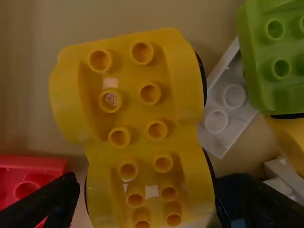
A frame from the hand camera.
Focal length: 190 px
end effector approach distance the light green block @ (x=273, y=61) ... 7 millimeters
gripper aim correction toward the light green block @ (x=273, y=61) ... 47 millimeters right, 59 millimeters up
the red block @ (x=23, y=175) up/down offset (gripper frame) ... 7 millimeters up
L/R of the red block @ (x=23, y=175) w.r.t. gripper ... left
